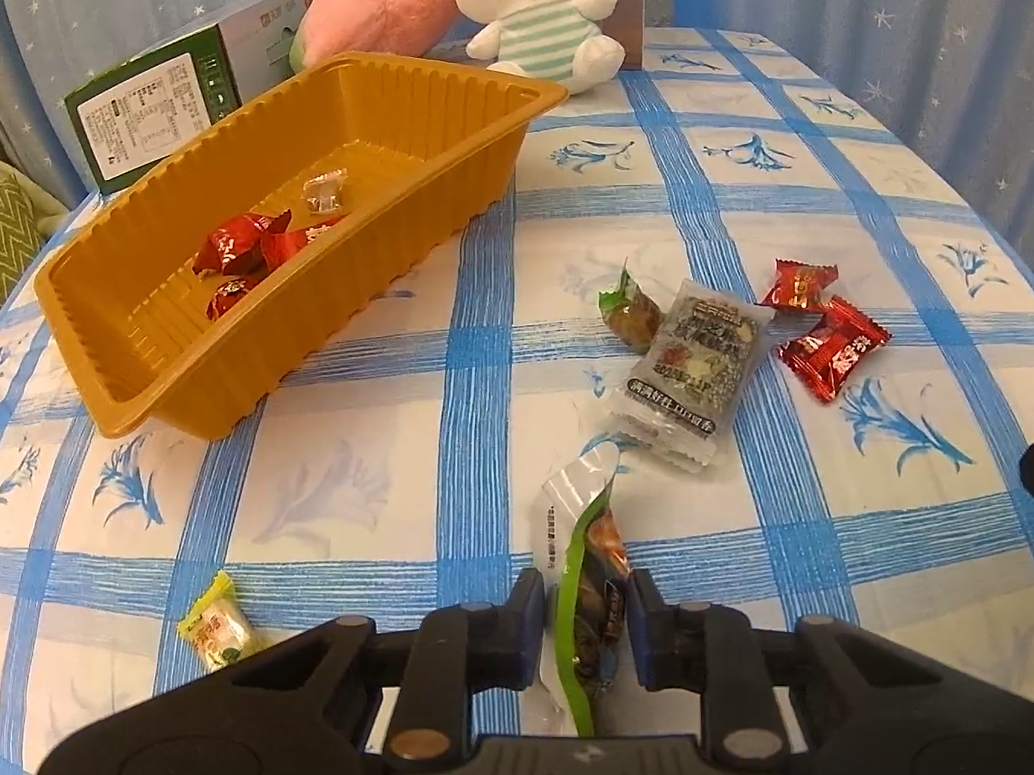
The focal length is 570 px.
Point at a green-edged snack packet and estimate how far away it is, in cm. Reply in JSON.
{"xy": [590, 608], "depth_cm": 14.2}
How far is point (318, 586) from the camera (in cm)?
18.5
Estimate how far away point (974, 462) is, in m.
0.209
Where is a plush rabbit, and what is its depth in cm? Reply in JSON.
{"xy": [545, 27], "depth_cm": 34.2}
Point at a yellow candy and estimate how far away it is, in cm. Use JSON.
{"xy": [218, 632], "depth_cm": 16.2}
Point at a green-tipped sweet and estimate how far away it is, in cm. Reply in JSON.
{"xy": [626, 306], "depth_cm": 23.0}
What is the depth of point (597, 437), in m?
0.220
